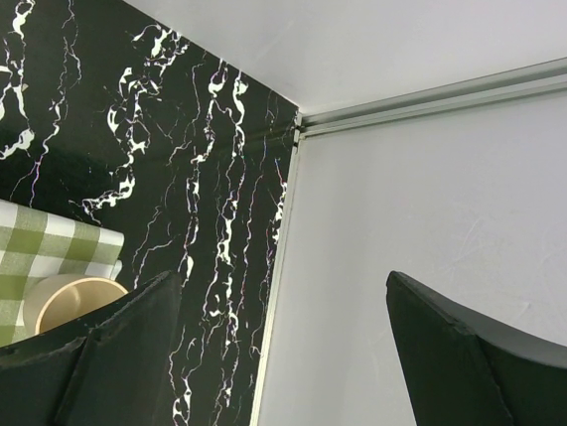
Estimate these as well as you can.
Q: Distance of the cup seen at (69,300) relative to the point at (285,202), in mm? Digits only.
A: 338
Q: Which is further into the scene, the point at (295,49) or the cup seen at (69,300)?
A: point at (295,49)
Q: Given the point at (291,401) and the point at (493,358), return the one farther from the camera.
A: point at (291,401)
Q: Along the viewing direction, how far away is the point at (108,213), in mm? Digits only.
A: 430
